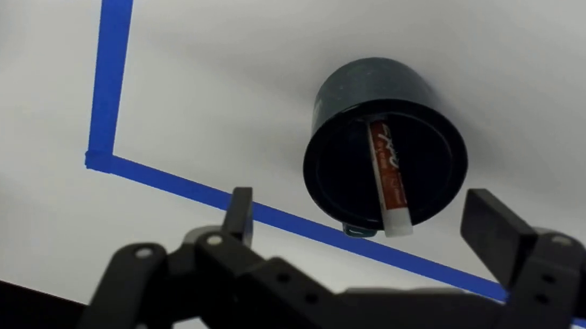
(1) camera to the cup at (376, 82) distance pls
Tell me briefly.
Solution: Estimated at 0.259 m.
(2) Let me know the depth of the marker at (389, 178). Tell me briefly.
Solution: The marker at (389, 178) sits about 0.268 m away.
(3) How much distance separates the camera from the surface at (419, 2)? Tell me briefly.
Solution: It's roughly 0.282 m from the lens.
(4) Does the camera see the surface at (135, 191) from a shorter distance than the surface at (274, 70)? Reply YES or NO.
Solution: NO.
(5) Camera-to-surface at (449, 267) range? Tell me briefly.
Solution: Roughly 0.432 m from the viewpoint.
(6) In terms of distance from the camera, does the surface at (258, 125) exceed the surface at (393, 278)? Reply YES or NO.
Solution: NO.
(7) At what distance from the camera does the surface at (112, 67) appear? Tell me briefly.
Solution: It's 0.328 m away.
